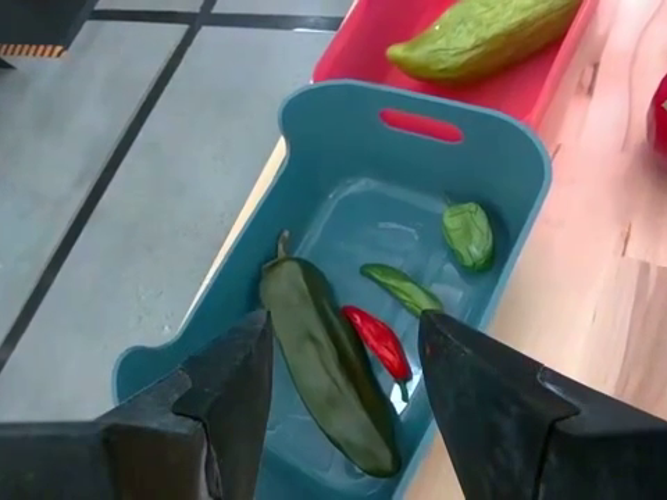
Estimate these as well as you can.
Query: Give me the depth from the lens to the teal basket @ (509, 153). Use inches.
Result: About 8.4 inches
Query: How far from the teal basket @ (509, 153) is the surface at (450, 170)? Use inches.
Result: About 1.7 inches
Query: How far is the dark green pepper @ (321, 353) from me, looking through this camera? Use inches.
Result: About 9.1 inches
